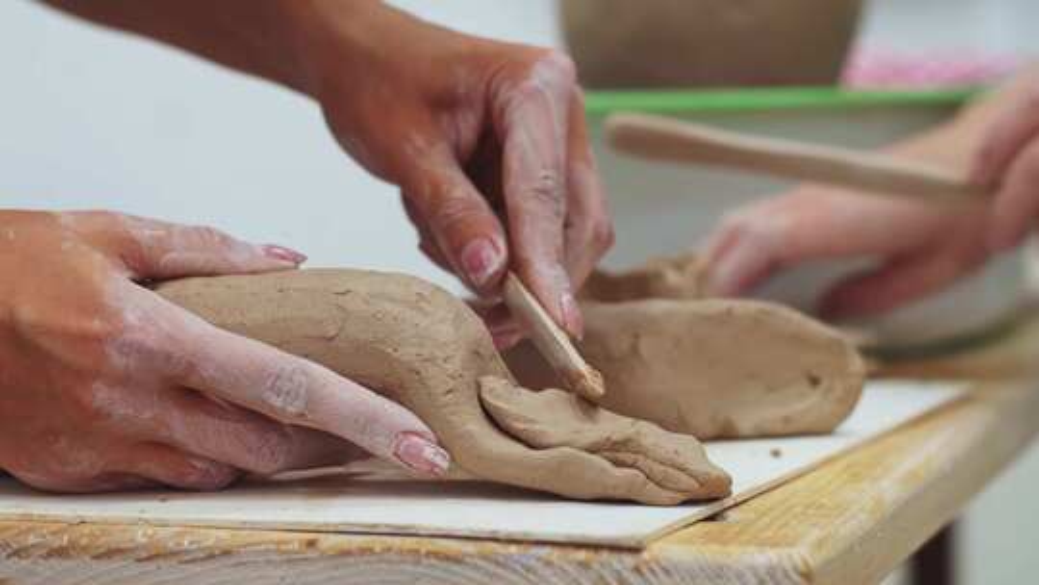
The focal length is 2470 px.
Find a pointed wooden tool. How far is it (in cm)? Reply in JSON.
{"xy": [787, 156], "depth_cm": 86.5}
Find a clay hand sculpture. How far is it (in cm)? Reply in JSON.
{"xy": [455, 381], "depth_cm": 59.2}
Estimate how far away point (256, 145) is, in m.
0.615
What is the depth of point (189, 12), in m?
0.629
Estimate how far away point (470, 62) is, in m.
0.685
